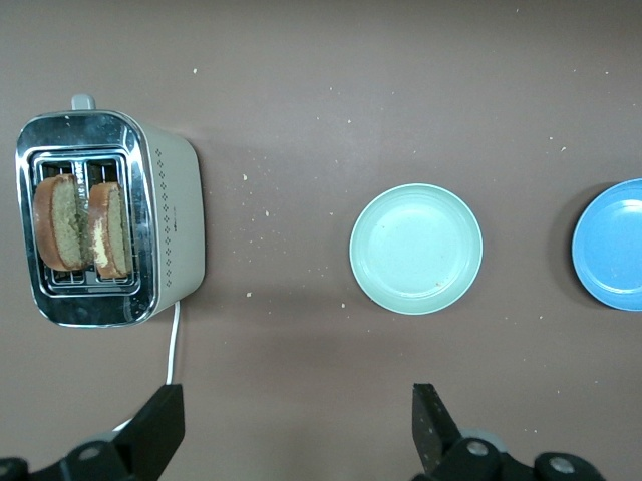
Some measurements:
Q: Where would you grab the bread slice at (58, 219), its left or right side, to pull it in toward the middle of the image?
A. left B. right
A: B
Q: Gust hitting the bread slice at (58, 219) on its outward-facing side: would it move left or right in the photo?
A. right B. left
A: A
